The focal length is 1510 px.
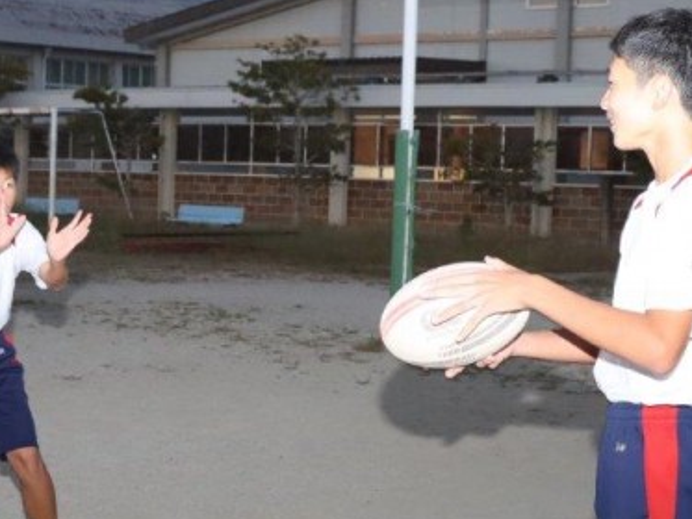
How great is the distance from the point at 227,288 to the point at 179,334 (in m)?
5.07

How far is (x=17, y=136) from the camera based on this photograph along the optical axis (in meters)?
38.0

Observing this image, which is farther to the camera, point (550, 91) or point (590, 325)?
point (550, 91)

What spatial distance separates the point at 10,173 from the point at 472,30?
102 feet

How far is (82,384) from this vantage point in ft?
34.0

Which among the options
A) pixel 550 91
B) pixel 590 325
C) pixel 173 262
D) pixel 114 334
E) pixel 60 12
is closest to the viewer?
pixel 590 325

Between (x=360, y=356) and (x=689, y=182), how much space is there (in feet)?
30.9

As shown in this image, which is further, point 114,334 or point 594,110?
point 594,110

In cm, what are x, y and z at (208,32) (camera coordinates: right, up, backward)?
(-363, 600, -3980)

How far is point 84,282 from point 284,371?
7.66m

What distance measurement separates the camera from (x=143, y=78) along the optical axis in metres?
59.4

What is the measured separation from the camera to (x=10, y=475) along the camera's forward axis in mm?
7297

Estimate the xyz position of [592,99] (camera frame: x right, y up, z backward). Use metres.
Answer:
(4.53, 2.97, -28.82)

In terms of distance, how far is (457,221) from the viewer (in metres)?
33.3

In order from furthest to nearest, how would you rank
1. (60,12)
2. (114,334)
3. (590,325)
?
(60,12), (114,334), (590,325)

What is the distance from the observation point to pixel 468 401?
10.3m

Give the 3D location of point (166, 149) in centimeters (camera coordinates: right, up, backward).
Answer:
(-440, 271, -3668)

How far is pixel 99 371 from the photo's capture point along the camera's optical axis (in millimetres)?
11005

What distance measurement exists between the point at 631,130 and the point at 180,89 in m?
32.4

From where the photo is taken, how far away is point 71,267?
66.5 ft

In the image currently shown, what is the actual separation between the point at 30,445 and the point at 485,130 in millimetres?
26759

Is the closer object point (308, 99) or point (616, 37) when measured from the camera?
point (616, 37)

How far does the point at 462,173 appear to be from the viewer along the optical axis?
30.9 metres
